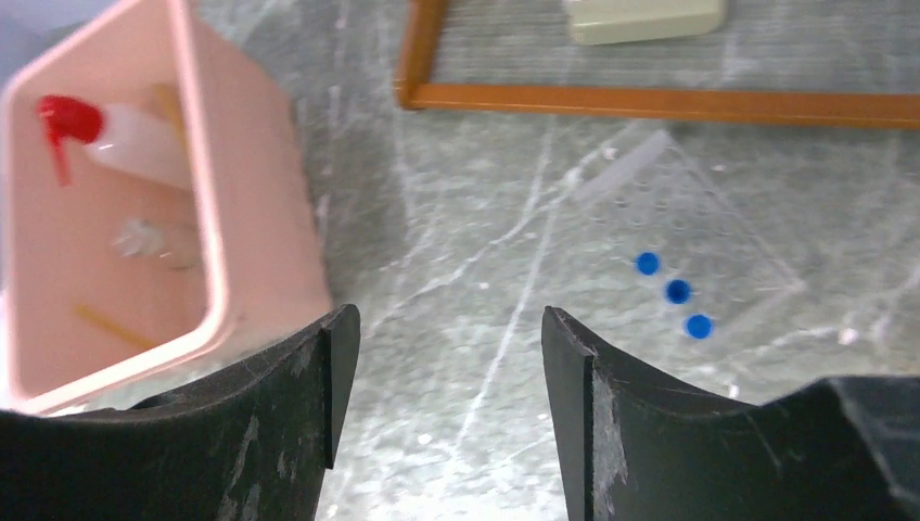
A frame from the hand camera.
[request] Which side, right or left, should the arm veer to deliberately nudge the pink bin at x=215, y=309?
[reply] Left.
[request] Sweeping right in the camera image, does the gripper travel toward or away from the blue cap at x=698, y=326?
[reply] Toward.
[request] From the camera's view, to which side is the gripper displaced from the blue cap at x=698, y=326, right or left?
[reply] Left.
